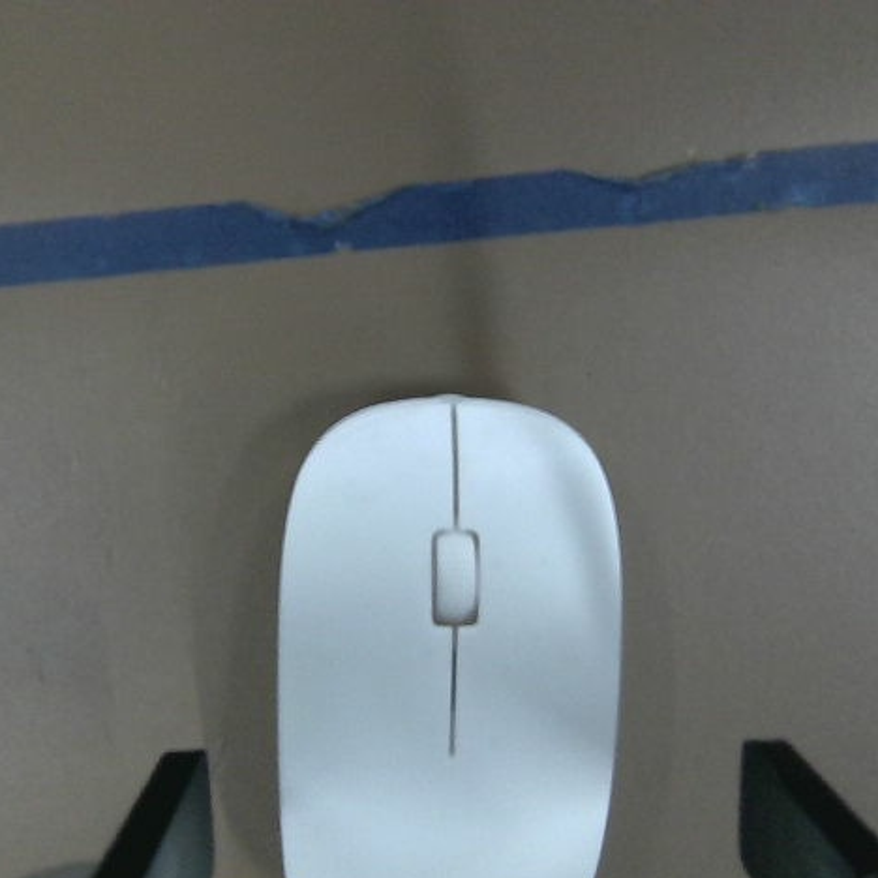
(1) What side-to-side motion aligns the claw with the mouse at (449, 638)? Tell me briefly.
Solution: 0.4cm left, approximately.
(2) I'd like to know the vertical offset, gripper frame, from my fingers' line to the mouse at (449, 638). Tell me briefly.
Solution: 2.8cm up in the tool frame.
